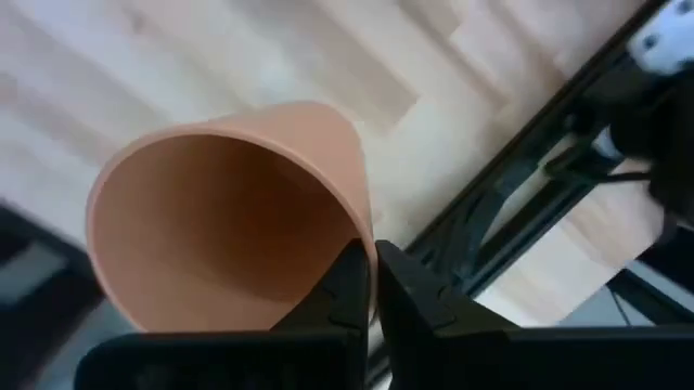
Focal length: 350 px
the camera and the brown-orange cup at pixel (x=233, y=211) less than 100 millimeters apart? no
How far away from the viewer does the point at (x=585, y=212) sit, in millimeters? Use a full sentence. Looking through the camera, the point at (x=585, y=212) is about 320 millimeters away.
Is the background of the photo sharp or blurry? The background is blurry.
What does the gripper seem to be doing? It seems to be gripping or picking up a cup by its rim.
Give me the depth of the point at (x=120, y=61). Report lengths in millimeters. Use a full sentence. Measured from the camera, the point at (x=120, y=61) is 252 millimeters away.
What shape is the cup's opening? Round, looking oval at this angle
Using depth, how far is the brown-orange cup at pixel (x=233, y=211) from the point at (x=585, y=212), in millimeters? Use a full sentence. The vector from the brown-orange cup at pixel (x=233, y=211) to the point at (x=585, y=212) has a length of 311 millimeters.
